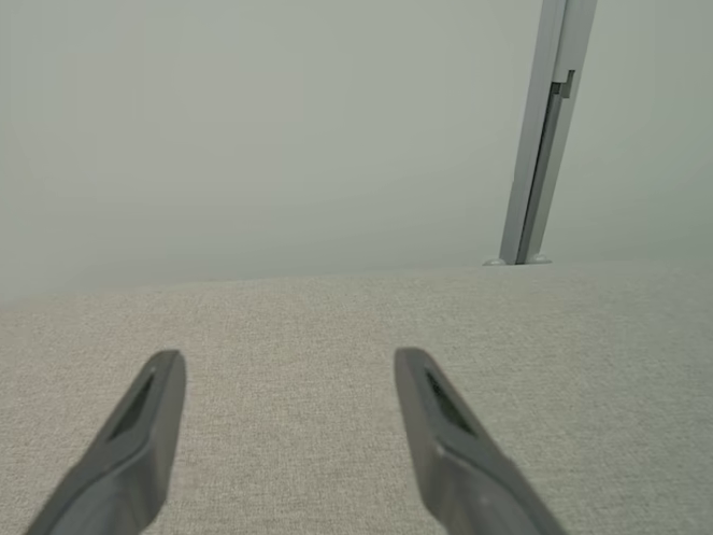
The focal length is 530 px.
- depth to point <153, 221>: 29.9 inches
- point <397, 258> z-depth: 32.6 inches
- point <580, 272> observed depth: 20.2 inches
- point <23, 30> observed depth: 25.1 inches
